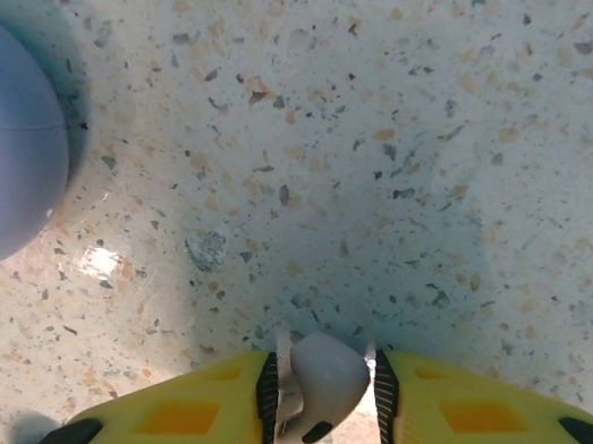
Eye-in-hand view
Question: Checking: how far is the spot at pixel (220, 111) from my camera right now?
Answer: 82mm

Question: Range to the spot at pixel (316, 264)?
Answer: 88mm

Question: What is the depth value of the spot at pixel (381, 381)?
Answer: 85mm

